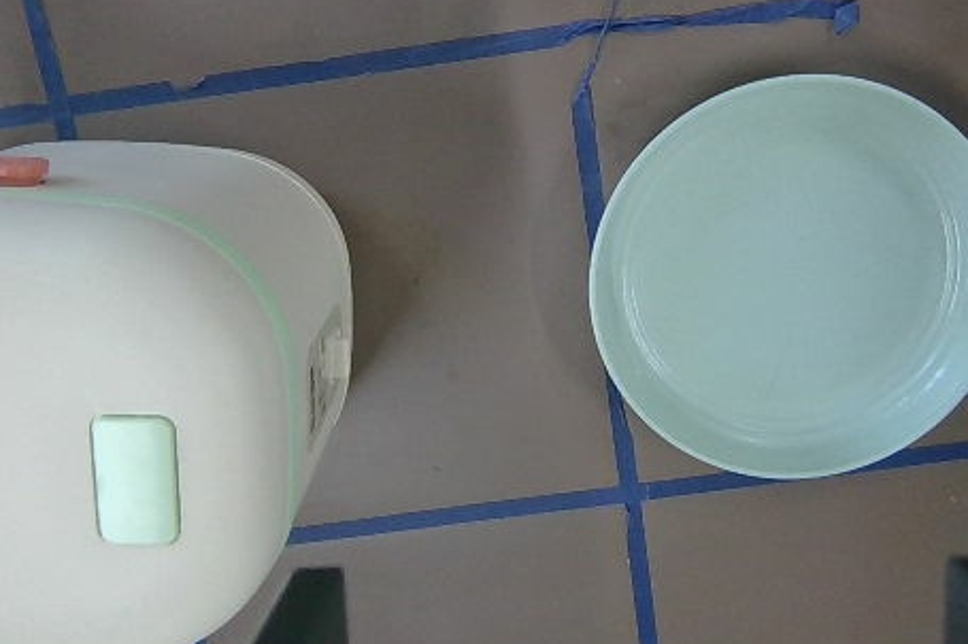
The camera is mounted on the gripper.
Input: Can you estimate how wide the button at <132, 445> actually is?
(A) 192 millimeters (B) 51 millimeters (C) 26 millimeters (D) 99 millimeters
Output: C
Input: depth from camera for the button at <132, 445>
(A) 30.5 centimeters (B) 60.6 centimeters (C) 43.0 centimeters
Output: A
